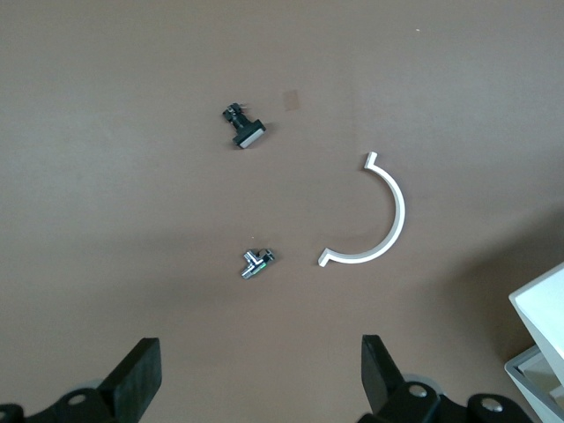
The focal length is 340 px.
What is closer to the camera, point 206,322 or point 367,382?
point 367,382

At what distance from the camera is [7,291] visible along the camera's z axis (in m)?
0.580

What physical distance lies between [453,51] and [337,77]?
177mm

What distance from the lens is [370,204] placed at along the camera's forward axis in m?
0.544

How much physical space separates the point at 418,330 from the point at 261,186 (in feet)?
1.169

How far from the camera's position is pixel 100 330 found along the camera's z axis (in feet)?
1.921

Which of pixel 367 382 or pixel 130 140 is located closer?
pixel 367 382

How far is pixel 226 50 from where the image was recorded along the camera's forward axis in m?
0.517

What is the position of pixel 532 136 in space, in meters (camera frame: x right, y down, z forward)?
(0.383, -0.122, 0.522)

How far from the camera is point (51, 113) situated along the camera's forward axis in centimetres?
53.6

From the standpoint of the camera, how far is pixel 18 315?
0.585 metres

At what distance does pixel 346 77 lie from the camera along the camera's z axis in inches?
20.39

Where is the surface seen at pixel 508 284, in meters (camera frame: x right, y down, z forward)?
(0.367, 0.113, 0.556)

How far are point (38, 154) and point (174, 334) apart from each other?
36.9 cm

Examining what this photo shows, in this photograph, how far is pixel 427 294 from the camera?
0.562m

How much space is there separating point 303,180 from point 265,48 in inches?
8.19

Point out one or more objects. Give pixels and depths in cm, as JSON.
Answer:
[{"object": "white curved strip", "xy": [399, 215], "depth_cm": 52.7}]
